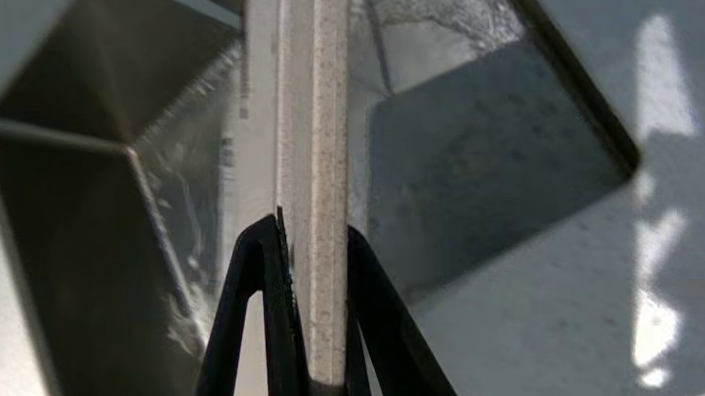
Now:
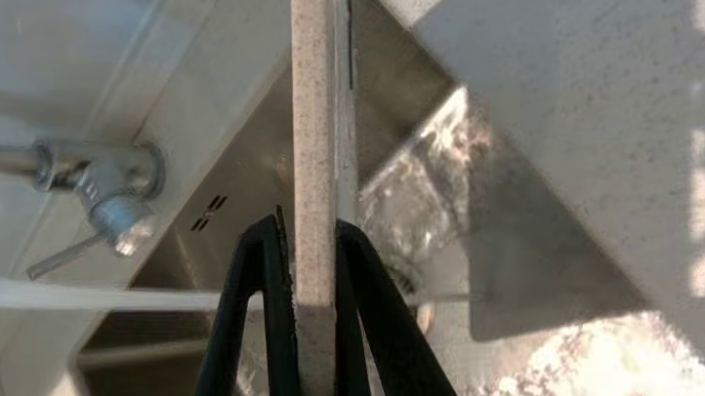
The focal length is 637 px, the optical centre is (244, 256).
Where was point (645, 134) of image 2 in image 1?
out of view
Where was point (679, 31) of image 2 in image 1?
out of view
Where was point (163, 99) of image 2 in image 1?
out of view
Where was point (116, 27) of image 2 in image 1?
out of view
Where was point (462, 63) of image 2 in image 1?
out of view
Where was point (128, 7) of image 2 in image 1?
out of view
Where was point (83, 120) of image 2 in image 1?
out of view
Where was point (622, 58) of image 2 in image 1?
out of view
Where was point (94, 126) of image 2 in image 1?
out of view
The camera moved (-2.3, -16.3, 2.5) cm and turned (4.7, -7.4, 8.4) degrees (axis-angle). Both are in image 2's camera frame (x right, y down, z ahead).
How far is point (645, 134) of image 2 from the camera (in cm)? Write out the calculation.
In image 1: out of view, so can't triangulate
Depth by eye ~ 29.5 cm
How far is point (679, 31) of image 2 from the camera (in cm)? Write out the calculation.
In image 1: out of view, so can't triangulate
Depth by eye ~ 28.4 cm
